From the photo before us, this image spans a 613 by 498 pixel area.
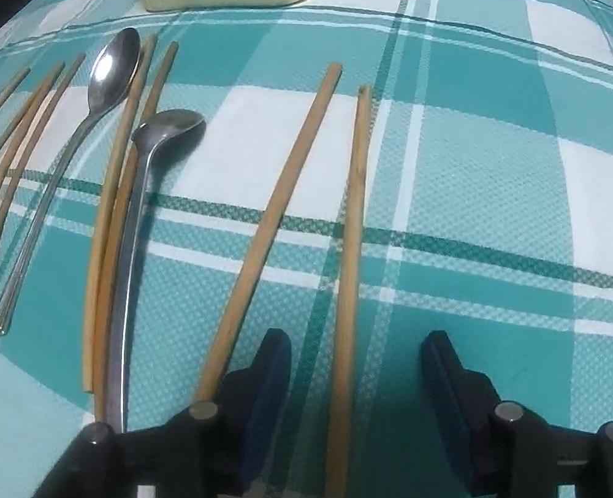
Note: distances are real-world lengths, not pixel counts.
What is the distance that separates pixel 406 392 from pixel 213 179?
117 mm

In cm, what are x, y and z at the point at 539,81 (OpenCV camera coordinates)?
(13.5, -10.0, 17.6)

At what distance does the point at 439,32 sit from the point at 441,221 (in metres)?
0.146

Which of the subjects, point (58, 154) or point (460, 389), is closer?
point (460, 389)

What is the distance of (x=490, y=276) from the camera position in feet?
0.420

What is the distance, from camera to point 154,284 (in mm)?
142

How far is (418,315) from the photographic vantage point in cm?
12.5

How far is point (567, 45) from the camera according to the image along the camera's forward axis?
19.4cm

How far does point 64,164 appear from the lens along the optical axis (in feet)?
0.589

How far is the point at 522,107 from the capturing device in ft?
0.545

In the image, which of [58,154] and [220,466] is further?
[58,154]

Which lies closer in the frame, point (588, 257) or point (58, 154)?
point (588, 257)

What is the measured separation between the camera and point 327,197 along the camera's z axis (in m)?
0.151

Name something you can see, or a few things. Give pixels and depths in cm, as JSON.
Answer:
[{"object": "large spoon", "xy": [113, 72], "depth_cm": 19.3}]

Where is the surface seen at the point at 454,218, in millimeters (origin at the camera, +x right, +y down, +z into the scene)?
(58, -12, 141)

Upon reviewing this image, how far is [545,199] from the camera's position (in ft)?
0.458

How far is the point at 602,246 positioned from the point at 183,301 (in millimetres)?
175

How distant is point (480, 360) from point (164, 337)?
0.371 ft
